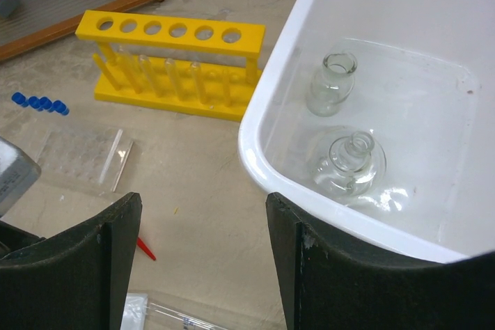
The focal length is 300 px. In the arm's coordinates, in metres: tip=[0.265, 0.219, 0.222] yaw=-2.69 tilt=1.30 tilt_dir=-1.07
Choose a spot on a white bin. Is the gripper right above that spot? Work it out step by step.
White bin: pixel (419, 39)
Going straight down, the gripper lands at: (234, 253)
Offset right in the picture: about 0.245 m
Offset up in the picture: about 0.251 m
Picture right, in the arm's axes = (cos(yaw), sin(yaw)) = (cos(-2.69), sin(-2.69)) = (-0.900, -0.436)
Picture up, in the arm's axes = (-sin(yaw), cos(yaw)) = (0.436, -0.900)
Move = offset right * picture right + offset up * picture up = 0.245 * (-0.900, -0.436) + 0.251 * (0.436, -0.900) = (-0.111, -0.333) m
Goal = tip + move = (0.265, 0.219) + (-0.111, -0.333) = (0.154, -0.114) m
Distance to move = sqrt((-0.111)^2 + (-0.333)^2) = 0.351 m
Lined up (within 0.02 m)? 0.351 >= 0.02, so no
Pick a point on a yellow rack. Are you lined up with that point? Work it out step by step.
Yellow rack: pixel (148, 75)
Going straight down, the gripper lands at: (234, 253)
Offset right in the picture: about -0.092 m
Offset up in the picture: about 0.202 m
Picture right, in the arm's axes = (cos(yaw), sin(yaw)) = (cos(-2.69), sin(-2.69)) = (-0.900, -0.436)
Picture up, in the arm's axes = (-sin(yaw), cos(yaw)) = (0.436, -0.900)
Move = offset right * picture right + offset up * picture up = -0.092 * (-0.900, -0.436) + 0.202 * (0.436, -0.900) = (0.171, -0.142) m
Goal = tip + move = (0.265, 0.219) + (0.171, -0.142) = (0.436, 0.077) m
Distance to move = sqrt(0.171^2 + (-0.142)^2) = 0.222 m
Lined up (within 0.02 m)? 0.222 >= 0.02, so no
